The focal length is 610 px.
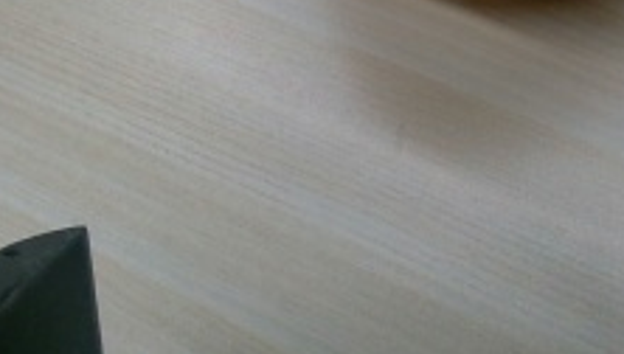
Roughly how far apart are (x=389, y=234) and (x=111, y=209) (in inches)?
2.78

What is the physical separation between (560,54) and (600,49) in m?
0.01

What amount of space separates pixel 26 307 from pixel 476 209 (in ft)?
0.35

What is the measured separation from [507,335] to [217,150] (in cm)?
8.5

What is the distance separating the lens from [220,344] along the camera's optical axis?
0.14 meters

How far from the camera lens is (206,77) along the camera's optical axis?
172mm

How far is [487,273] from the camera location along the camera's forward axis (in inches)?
5.60

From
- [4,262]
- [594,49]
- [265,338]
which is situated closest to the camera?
[4,262]

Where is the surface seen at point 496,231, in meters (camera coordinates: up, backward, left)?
(-0.013, -0.146, -0.045)

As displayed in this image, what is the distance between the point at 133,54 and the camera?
0.580ft

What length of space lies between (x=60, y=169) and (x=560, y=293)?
130mm

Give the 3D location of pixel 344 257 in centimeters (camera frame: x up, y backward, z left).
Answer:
(-1.9, -14.7, -0.8)

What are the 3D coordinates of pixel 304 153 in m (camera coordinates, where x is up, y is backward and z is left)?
(0.006, -0.159, 0.002)

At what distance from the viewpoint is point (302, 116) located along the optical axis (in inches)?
6.46

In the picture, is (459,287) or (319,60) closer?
(459,287)

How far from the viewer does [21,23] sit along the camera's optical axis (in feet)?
0.61

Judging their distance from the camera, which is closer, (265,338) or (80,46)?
(265,338)

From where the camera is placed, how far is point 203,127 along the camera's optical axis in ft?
0.54

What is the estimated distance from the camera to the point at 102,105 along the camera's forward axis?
171mm

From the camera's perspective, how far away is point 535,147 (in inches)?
6.09

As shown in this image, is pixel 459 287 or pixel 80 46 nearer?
pixel 459 287

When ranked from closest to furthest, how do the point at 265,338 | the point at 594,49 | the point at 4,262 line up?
the point at 4,262 < the point at 265,338 < the point at 594,49
